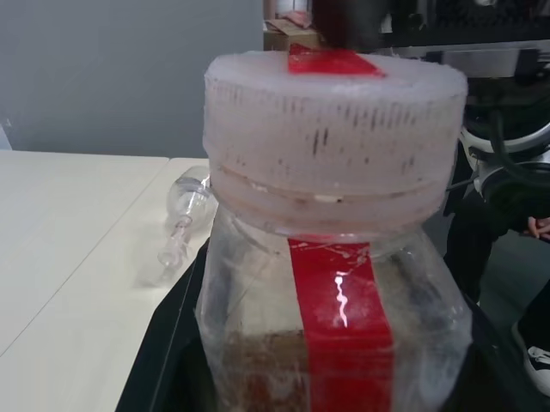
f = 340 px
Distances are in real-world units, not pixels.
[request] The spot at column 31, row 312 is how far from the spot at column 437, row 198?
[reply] Approx. 37.6 cm.
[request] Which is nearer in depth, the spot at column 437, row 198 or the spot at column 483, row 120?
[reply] The spot at column 437, row 198.
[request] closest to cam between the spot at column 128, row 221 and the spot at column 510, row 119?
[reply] The spot at column 510, row 119.
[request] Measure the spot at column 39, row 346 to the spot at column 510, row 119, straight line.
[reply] Approx. 38.9 cm.
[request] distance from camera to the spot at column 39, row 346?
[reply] Approx. 28.6 cm.
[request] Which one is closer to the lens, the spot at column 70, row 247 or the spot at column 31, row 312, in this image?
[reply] The spot at column 31, row 312.
